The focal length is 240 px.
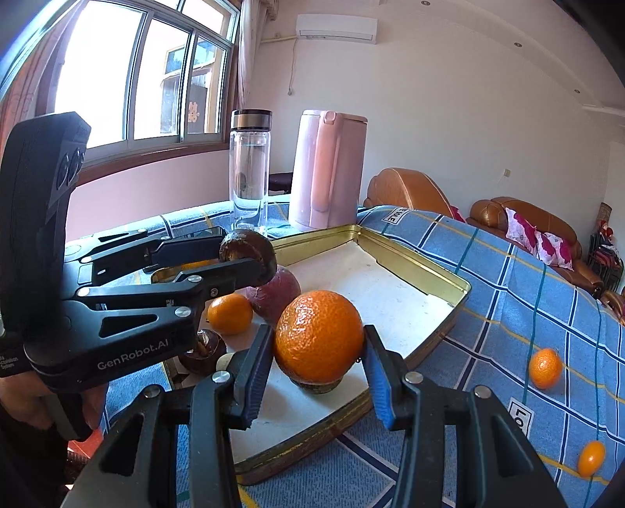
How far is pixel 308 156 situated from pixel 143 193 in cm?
121.4

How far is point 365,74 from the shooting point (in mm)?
1755

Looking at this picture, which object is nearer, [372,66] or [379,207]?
[379,207]

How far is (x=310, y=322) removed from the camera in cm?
10.0

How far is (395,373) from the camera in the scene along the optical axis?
7.7 centimetres

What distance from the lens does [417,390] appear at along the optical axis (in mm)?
66

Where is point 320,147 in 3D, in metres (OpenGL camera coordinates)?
(0.008, 0.173, -0.313)

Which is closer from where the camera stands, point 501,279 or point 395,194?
point 501,279

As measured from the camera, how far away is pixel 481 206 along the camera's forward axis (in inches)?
80.32

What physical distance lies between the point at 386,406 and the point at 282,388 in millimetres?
113

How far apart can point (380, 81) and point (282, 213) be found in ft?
7.46

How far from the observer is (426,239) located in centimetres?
38.6

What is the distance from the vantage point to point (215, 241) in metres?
0.16

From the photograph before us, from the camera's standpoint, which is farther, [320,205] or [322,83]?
[322,83]

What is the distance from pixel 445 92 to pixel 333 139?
2.50 metres

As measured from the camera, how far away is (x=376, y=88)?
1824mm

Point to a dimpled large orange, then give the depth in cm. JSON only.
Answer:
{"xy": [318, 336], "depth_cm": 9.5}

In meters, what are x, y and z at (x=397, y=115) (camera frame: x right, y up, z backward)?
(0.813, 1.521, -1.935)
